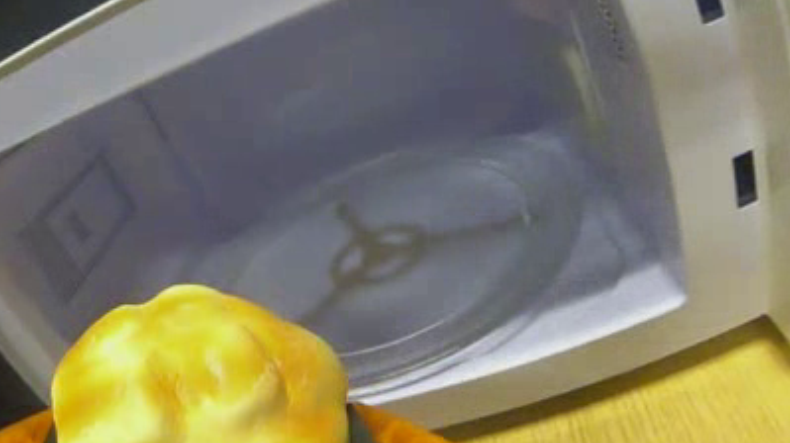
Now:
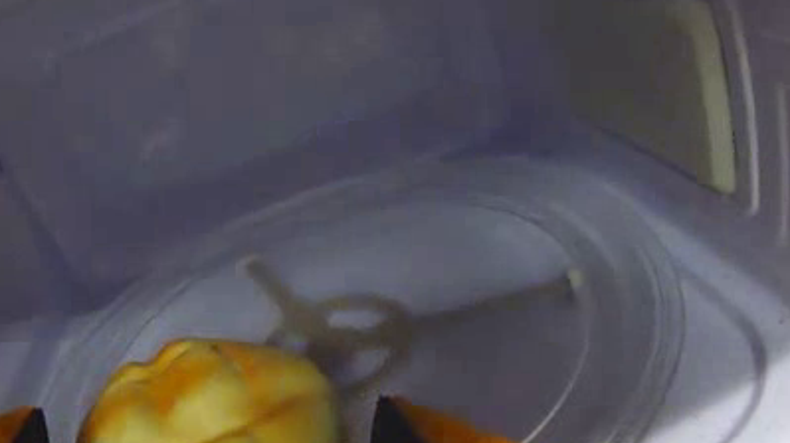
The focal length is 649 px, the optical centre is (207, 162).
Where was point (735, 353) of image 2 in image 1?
[608, 267]
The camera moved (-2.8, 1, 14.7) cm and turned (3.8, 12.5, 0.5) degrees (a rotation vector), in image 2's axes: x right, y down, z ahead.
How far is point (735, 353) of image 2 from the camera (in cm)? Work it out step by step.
Same point in image 1: (608, 267)
Lens distortion: too large to triangulate
Depth by eye ≈ 12.3 cm
